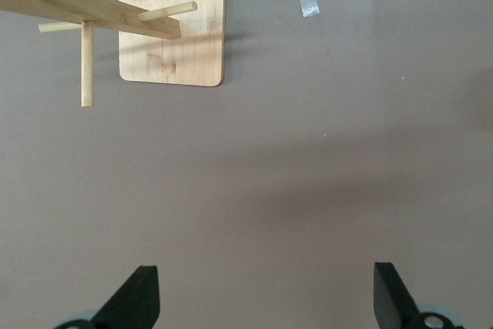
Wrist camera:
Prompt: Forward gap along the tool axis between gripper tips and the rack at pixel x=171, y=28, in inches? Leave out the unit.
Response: 14.2

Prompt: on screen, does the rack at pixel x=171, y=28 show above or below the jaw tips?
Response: Above

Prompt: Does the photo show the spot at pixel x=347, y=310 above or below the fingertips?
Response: Below

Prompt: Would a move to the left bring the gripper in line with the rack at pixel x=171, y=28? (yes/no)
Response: Yes

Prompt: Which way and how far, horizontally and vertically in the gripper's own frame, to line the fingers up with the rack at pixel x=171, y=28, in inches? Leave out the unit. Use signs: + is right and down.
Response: [-6.2, -7.0]

